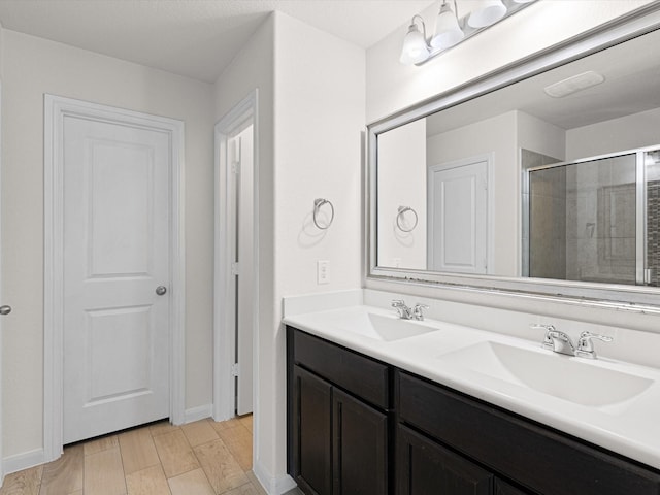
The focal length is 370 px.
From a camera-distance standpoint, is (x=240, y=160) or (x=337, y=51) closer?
(x=337, y=51)

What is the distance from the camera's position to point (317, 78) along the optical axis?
1.94m

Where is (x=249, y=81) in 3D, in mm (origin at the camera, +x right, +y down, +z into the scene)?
(-451, -923, 2080)

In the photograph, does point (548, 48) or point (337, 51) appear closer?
point (548, 48)

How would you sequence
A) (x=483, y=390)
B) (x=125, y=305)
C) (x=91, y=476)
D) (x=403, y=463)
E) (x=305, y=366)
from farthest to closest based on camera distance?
(x=125, y=305) > (x=91, y=476) > (x=305, y=366) > (x=403, y=463) > (x=483, y=390)

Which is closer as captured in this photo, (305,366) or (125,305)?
(305,366)

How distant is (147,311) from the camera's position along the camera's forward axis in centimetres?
246

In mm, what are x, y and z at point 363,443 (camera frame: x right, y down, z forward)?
(119, 698, 1325)

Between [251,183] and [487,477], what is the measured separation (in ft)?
7.53

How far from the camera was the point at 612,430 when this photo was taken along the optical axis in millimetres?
721

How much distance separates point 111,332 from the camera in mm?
2346

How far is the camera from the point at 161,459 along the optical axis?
2109 mm

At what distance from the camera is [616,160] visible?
120cm

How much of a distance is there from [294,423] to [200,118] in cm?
206

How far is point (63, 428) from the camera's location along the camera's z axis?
2189mm

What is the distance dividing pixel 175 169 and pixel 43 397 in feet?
5.02

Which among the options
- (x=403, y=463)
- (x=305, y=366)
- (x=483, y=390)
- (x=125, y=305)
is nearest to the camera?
(x=483, y=390)

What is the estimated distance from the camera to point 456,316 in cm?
163

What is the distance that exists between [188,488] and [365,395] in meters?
1.21

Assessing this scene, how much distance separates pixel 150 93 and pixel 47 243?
111 cm

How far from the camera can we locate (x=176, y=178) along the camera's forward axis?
250 cm

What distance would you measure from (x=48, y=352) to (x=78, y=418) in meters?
0.47

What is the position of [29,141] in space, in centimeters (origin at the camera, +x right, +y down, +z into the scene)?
(-165, -58, 204)
